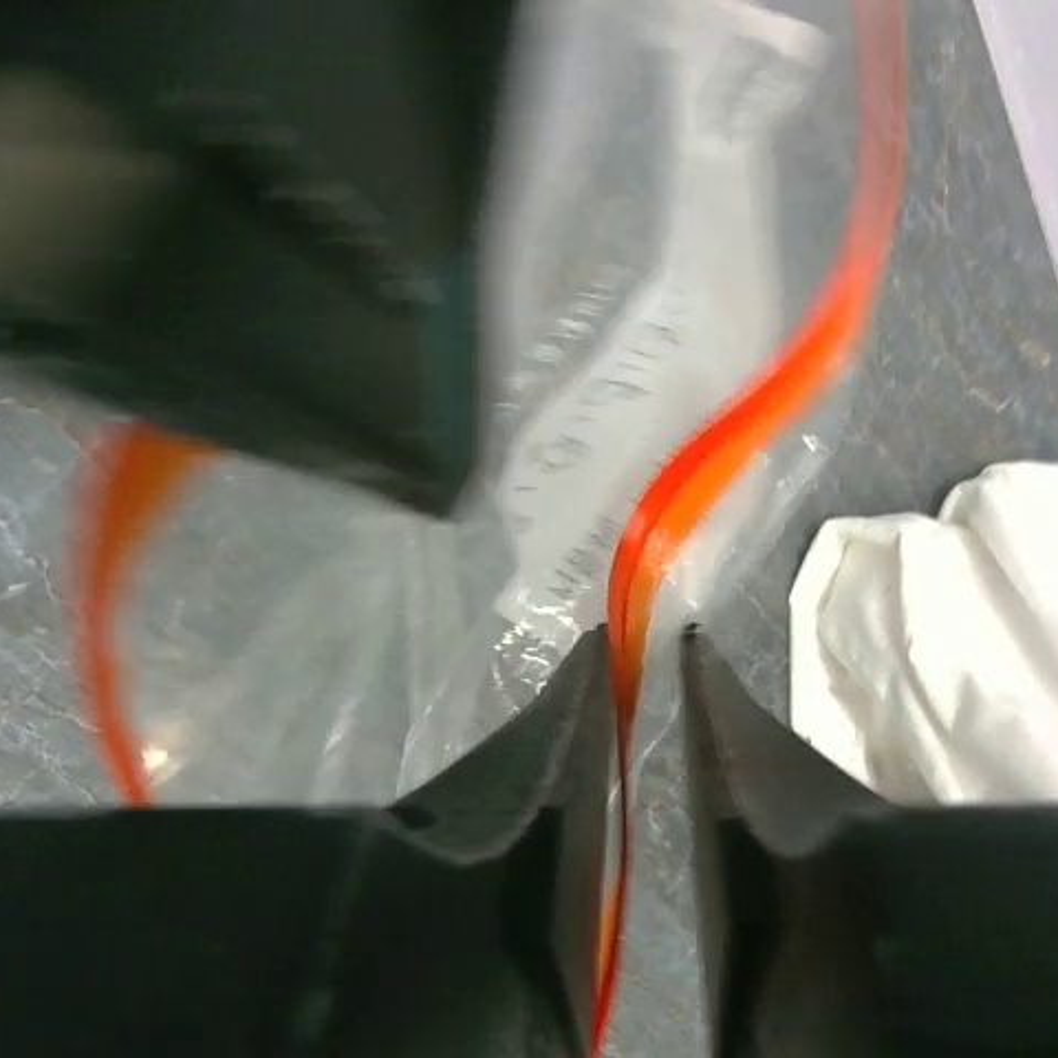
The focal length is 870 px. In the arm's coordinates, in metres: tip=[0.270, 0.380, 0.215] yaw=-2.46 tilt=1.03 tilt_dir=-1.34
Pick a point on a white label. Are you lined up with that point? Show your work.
White label: pixel (657, 364)
Where the gripper would land if lowered vertically: (329, 596)
Error right in the image: about 0.144 m
Error up in the image: about 0.100 m
Image right, in the arm's axes = (cos(yaw), sin(yaw)) = (cos(-2.46), sin(-2.46)) = (-0.777, -0.630)
Image up, in the arm's axes = (-sin(yaw), cos(yaw)) = (0.630, -0.777)
Move = error right * image right + error up * image up = 0.144 * (-0.777, -0.630) + 0.100 * (0.630, -0.777) = (-0.049, -0.168) m
Target = tip + move = (0.270, 0.380) + (-0.049, -0.168) = (0.221, 0.212) m
Distance to move = sqrt((-0.049)^2 + (-0.168)^2) = 0.175 m
Lined up (within 0.02 m)? 0.175 >= 0.02, so no
